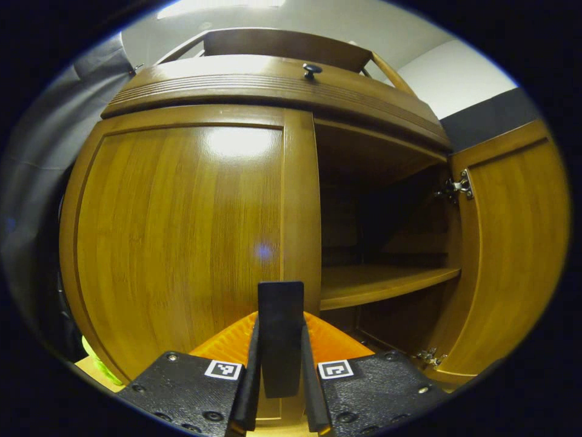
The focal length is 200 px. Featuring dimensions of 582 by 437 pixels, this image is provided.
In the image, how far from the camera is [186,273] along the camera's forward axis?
123 mm

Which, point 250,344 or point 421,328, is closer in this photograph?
point 250,344

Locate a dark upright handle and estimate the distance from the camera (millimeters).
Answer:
(280, 298), 108 millimeters

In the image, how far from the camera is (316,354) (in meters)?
0.076

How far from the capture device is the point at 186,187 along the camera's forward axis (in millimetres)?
135

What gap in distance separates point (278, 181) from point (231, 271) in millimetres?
87

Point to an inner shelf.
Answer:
(379,282)

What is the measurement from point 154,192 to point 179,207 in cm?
2.9

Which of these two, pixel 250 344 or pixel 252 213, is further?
pixel 252 213

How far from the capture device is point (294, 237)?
14.7 centimetres

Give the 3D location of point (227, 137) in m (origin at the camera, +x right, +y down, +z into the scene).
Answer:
(-0.056, -0.082, 0.152)

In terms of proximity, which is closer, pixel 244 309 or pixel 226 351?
pixel 226 351

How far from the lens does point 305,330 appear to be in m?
0.099

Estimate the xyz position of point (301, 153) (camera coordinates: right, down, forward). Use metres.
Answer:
(0.009, -0.065, 0.163)

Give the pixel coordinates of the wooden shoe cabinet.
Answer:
(269, 79)

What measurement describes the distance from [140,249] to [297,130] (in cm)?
18.2

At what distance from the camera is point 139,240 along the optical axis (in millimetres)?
118

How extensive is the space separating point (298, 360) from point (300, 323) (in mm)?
32

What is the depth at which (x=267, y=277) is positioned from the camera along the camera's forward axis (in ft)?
0.449

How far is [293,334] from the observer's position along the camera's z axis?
10.0 centimetres
